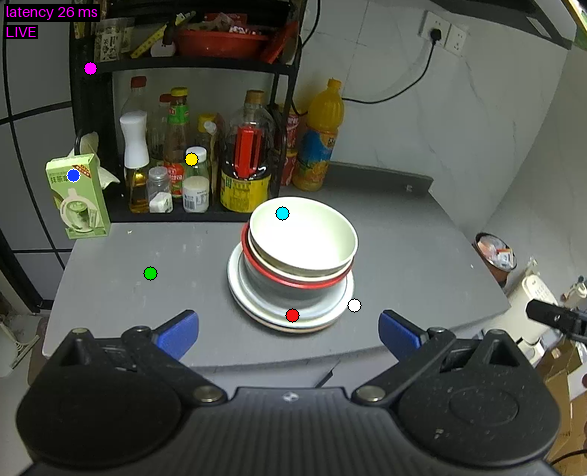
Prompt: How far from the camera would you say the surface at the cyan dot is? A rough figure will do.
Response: Depth: 39 centimetres.

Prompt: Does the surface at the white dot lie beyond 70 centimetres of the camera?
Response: no

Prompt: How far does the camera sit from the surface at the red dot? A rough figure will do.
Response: Depth: 37 centimetres.

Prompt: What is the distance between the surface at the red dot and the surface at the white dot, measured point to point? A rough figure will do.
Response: About 12 centimetres.

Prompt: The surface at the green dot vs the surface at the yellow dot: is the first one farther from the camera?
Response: no

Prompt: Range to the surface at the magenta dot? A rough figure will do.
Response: About 29 centimetres.

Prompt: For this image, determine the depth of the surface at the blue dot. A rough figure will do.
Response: About 34 centimetres from the camera.

